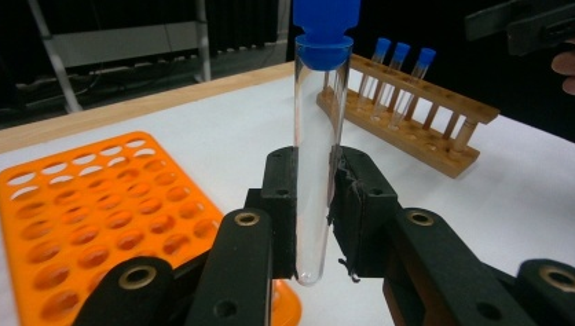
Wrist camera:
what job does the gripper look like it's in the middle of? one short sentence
It seems to be moving a capped test tube to or from a rack.
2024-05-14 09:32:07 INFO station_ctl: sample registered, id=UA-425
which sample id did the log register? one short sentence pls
The registered sample id is UA-425.
Looking at this photo, is point <26, 94> or the blue cap at <325, 54> farther from where the picture was taken?
Point <26, 94>
Camera-to-orange tube rack at <84, 219> range in centimeters?
21.2 cm
If I'm looking through this camera, how far away is point <120, 15> in centimeters?
170.0 cm
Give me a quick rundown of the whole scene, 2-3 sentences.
A black gripper is holding a clear test tube with a blue cap over a white tabletop. An orange rack with rows of holes sits on the left, and a wooden rack holding more blue-capped tubes is at the back right. The background is mostly dark, with part of a hand at the right edge.
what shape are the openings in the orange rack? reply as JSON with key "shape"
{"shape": "round"}
Point <10, 201> closer than point <501, 307>? Reply YES or NO.
NO
